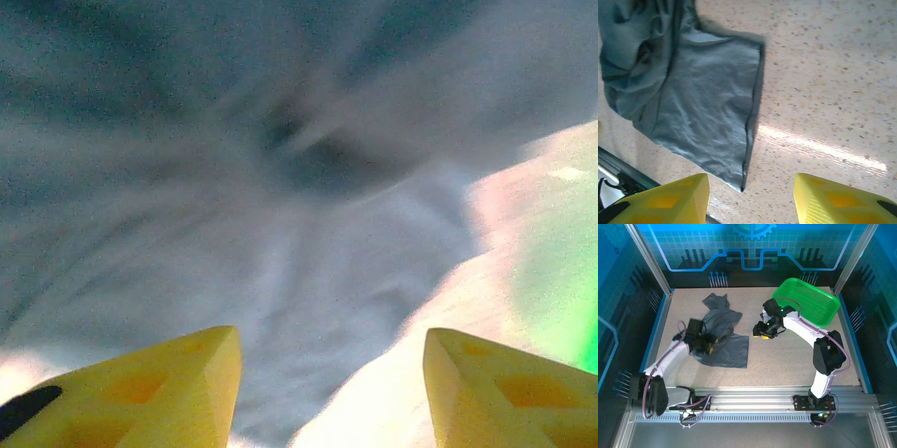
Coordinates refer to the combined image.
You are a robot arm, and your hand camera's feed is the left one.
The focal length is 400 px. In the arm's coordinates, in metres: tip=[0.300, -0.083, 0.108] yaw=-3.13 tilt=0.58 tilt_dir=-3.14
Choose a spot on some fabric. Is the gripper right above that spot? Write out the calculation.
Fabric: pixel (306, 159)
Where the gripper would land: (204, 193)
Error right in the image: about 0.048 m
Error up in the image: about 0.004 m
Image right, in the arm's axes = (cos(yaw), sin(yaw)) = (cos(-3.13), sin(-3.13)) = (-1.000, -0.012)
Image up, in the arm's axes = (-sin(yaw), cos(yaw)) = (0.012, -1.000)
Move = error right * image right + error up * image up = 0.048 * (-1.000, -0.012) + 0.004 * (0.012, -1.000) = (-0.048, -0.005) m
New position = tip + move = (0.300, -0.083) + (-0.048, -0.005) = (0.252, -0.088) m
Distance to move = sqrt((-0.048)^2 + (-0.005)^2) = 0.048 m
Lined up (within 0.02 m)? 0.048 >= 0.02, so no
